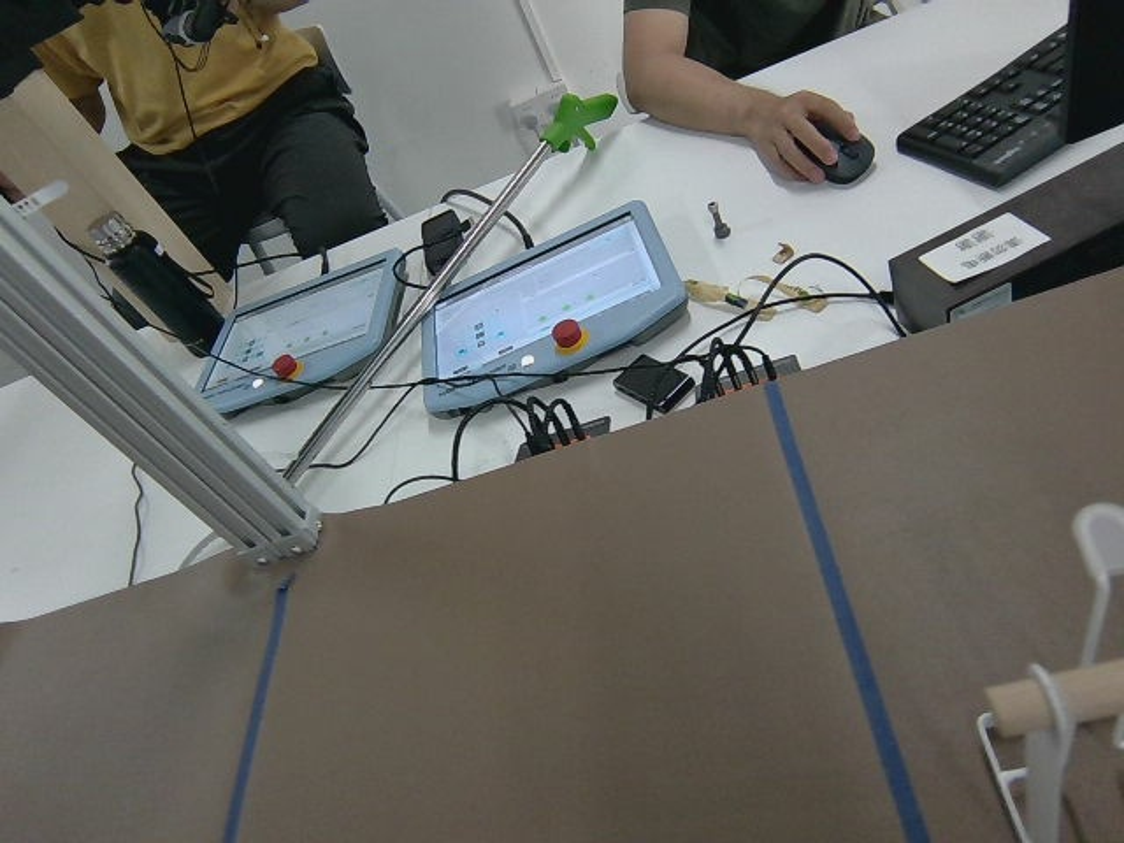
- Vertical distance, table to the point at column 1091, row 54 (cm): 9.7
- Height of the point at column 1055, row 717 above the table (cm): 16.2
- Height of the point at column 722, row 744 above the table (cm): 0.0
